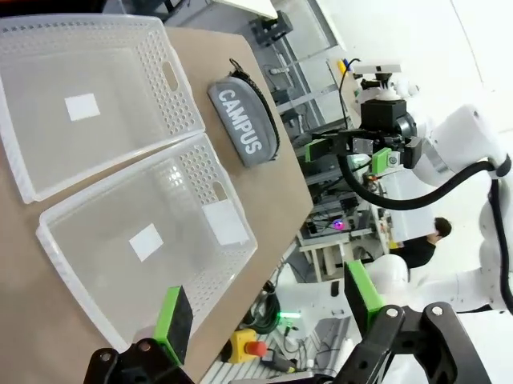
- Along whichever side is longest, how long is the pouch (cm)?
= 20.8
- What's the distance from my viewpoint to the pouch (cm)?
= 61.6
